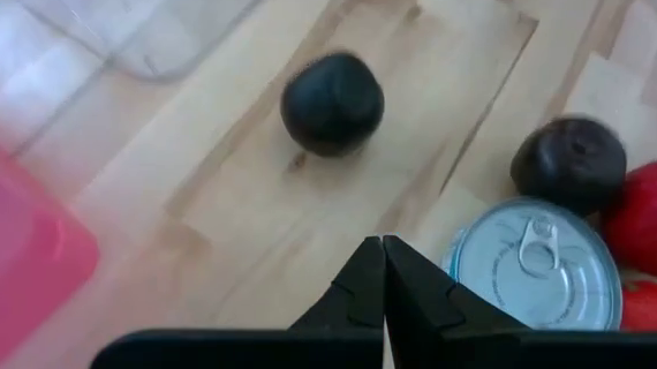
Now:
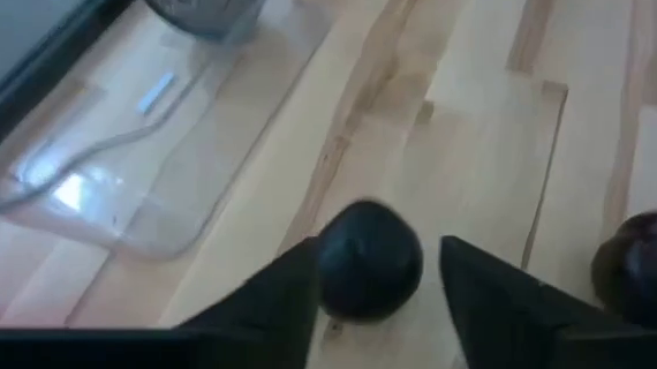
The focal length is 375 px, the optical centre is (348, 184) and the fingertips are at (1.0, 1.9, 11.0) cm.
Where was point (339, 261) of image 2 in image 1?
[312, 92]
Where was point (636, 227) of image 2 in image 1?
[553, 126]
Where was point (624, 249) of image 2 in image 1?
[539, 138]
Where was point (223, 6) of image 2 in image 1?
out of view
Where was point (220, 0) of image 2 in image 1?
out of view
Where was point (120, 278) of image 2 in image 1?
[109, 90]
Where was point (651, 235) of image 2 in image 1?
[562, 130]
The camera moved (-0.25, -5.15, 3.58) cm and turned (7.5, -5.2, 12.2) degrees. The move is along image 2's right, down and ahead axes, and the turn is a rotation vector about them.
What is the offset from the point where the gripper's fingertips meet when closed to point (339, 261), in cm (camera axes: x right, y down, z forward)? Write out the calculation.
Match in image 1: (312, 92)
Lens distortion: small
With the camera's turn undone = (312, 92) rotated by (-7.5, 5.2, -12.2) degrees = (333, 149)
Parallax in y = 149 - 261 = -112 px
Pixels from centre = 149 - 184 = -35 px
Depth = (focal length * move down - pixels from centre * move ahead) / parallax = (375 * (-5.15) - (-35) * 3.58) / (-112) = (-1931.25 - (-125.3)) / (-112) = -1805.95 / (-112) = 16.1 cm
Right of the camera = (x - centre x) * depth / focal length = (339 - 348) * 16.1 / 375 = -0.4 cm
Down from the camera = (y - centre y) * depth / focal length = (261 - 184) * 16.1 / 375 = 3.3 cm
Offset = (right, down, depth) - fingertips = (-0.4, 3.3, 16.1) - (1.0, 1.9, 11.0) = (-1.4, 1.4, 5.1) cm
Is that point where the fingertips would close? no
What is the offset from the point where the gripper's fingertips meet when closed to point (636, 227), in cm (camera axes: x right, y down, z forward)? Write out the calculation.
Match in image 1: (553, 126)
Lens distortion: small
With the camera's turn undone = (553, 126) rotated by (-7.5, 5.2, -12.2) degrees = (582, 126)
Parallax in y = 126 - 227 = -101 px
Pixels from centre = 126 - 184 = -58 px
Depth = (focal length * move down - pixels from centre * move ahead) / parallax = (375 * (-5.15) - (-58) * 3.58) / (-101) = (-1931.25 - (-207.64)) / (-101) = -1723.61 / (-101) = 17.1 cm
Right of the camera ≈ 13.4 cm
Down from the camera ≈ 2.0 cm
Offset = (right, down, depth) - fingertips = (13.4, 2.0, 17.1) - (1.0, 1.9, 11.0) = (12.4, 0.1, 6.1) cm
Is that point where the fingertips would close? no
